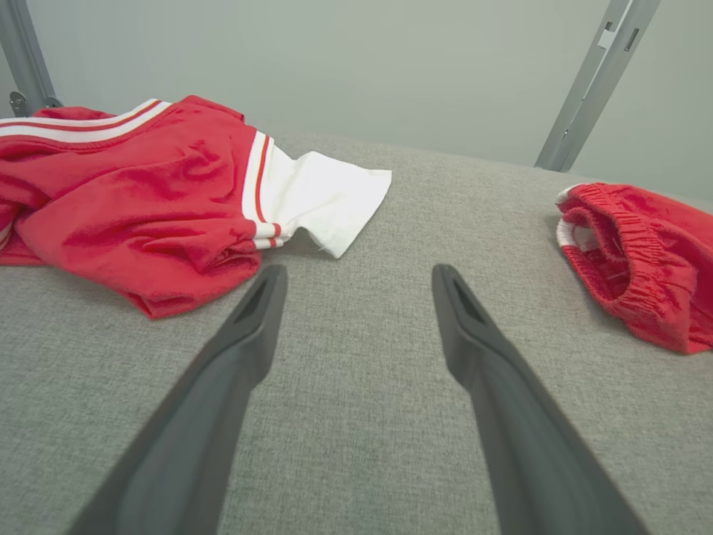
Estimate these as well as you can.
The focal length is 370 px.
i need the depth for the point at column 168, row 355
I need it in centimeters. No need to be exact. Don't use digits.
=> Seventeen centimetres.
Give me the range from the camera to the point at column 4, row 175. I need it in centimeters. No need to be exact. Don't use digits.
=> Nineteen centimetres.
Find the distance between the point at column 463, row 202 and the camera. I need it in centimeters. No need to be exact. Don't use digits.
=> Thirty centimetres.
Compare the depth of the point at column 644, row 122 and the point at column 320, row 142; which is closer to the camera?
=> The point at column 320, row 142.
Tell me the distance from the viewpoint to the point at column 651, row 516. I need it in centimeters. No need to be exact. Don't use digits.
=> Fifteen centimetres.
